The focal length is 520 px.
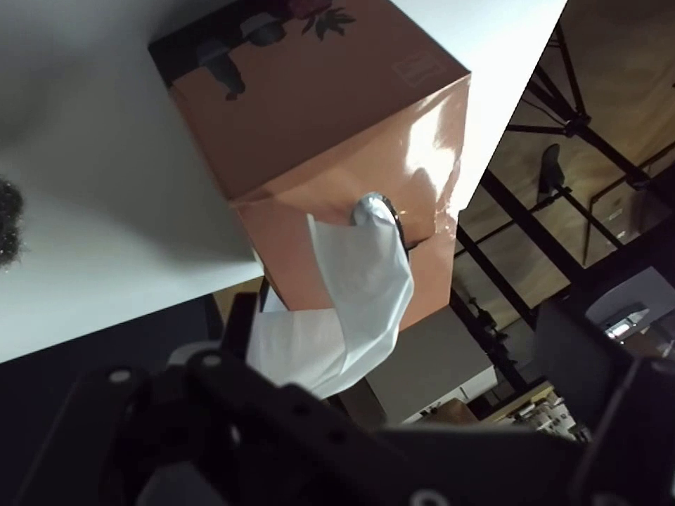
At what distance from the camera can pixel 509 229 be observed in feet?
8.657

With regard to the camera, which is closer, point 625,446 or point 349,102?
point 625,446

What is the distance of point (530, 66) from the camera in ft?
1.464

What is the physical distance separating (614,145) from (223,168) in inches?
106.93

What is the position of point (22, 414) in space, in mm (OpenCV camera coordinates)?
(-275, 141, 433)

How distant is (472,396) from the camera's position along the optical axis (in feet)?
8.187

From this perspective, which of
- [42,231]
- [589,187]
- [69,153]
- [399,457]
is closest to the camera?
[399,457]

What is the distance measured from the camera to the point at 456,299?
2659 millimetres

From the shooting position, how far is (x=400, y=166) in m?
0.246

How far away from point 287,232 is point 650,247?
1.185m

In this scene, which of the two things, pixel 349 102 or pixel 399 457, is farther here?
pixel 349 102

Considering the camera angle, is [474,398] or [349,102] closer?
[349,102]

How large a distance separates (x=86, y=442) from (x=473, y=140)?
1.507 ft

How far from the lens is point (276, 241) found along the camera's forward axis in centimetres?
24.1

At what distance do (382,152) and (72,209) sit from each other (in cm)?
21.2

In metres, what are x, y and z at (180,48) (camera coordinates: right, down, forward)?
(-0.081, -0.105, 0.261)

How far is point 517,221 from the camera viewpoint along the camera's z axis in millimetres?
1329

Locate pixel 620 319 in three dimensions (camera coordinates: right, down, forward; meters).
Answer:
(0.720, 0.170, 1.368)

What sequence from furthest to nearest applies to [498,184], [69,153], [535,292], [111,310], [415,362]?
[535,292] → [415,362] → [498,184] → [111,310] → [69,153]

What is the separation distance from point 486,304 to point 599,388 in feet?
10.666

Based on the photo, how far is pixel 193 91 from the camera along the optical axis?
0.244 meters

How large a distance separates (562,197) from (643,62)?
699 mm

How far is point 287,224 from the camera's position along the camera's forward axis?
236 mm
